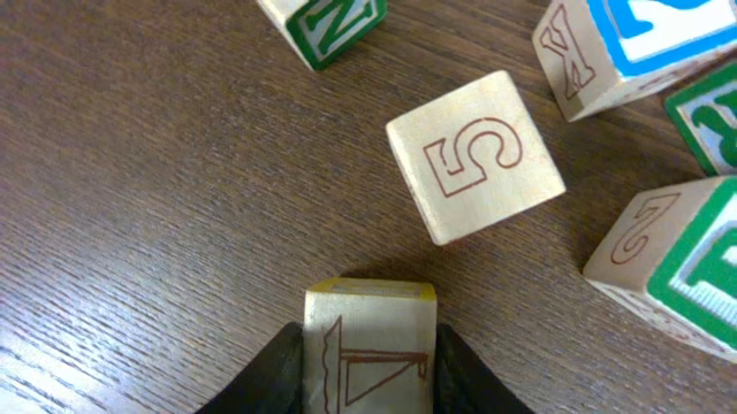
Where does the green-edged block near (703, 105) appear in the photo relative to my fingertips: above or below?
above
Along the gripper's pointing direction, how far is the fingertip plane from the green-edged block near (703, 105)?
about 3.0 centimeters
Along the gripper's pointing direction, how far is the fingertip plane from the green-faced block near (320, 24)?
about 4.1 centimeters
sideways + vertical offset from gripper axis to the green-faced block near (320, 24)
1.2 centimeters left, then 7.4 centimeters up
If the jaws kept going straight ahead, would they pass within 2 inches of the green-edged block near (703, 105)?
no
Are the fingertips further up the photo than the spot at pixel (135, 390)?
yes
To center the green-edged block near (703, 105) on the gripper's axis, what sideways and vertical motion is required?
9.0 centimeters right, then 5.4 centimeters up
